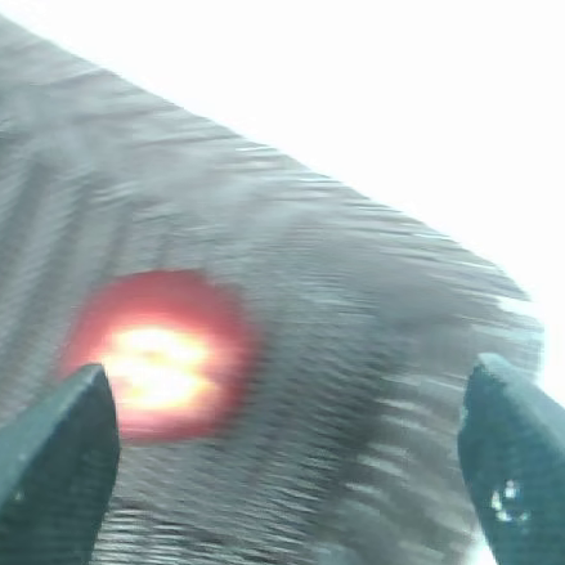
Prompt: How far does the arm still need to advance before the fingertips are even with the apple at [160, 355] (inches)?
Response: Approximately 3.2 in

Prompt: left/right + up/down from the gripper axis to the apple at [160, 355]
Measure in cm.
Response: Left: 4.3 cm; down: 3.6 cm

